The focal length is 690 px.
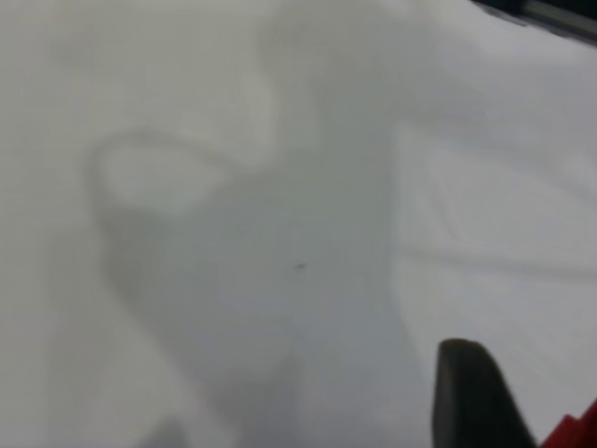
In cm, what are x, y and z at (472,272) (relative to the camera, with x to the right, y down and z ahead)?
(7.5, 2.1, 29.9)

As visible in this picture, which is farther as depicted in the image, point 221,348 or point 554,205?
point 554,205

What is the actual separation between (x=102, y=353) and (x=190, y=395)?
0.103ft

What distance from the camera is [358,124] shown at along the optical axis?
0.304 metres

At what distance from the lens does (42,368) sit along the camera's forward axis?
0.715 feet

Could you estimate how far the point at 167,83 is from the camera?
10.66 inches

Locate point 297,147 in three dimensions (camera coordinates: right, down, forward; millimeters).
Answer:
(0, -32, 287)

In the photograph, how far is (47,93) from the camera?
0.813ft

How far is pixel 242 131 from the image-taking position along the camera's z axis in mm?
278

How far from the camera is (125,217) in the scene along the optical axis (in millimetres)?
245

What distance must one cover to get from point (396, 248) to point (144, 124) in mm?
112

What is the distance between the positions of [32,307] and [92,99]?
7.9 cm

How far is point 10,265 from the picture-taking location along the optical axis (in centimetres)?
22.4

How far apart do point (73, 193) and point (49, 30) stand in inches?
2.49

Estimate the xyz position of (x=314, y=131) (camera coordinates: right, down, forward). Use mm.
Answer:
(7, -39, 293)

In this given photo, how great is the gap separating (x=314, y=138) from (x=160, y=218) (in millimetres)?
78

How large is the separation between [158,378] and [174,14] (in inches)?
5.78

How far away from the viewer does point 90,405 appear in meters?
0.216

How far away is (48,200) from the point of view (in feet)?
0.774
